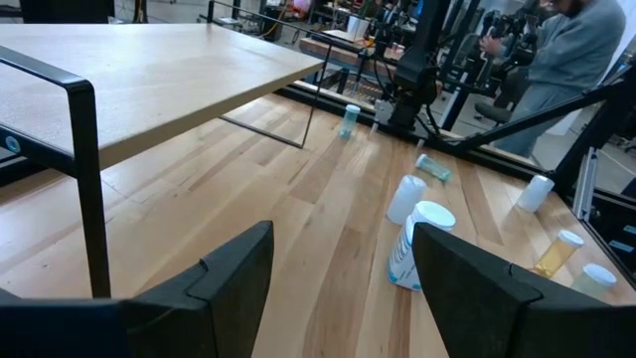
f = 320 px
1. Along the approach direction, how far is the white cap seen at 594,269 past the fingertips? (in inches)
Roughly 7.5 inches ahead of the tips.
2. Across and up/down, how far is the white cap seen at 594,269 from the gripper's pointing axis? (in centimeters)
It's 28.1 centimeters to the right and 14.8 centimeters down.
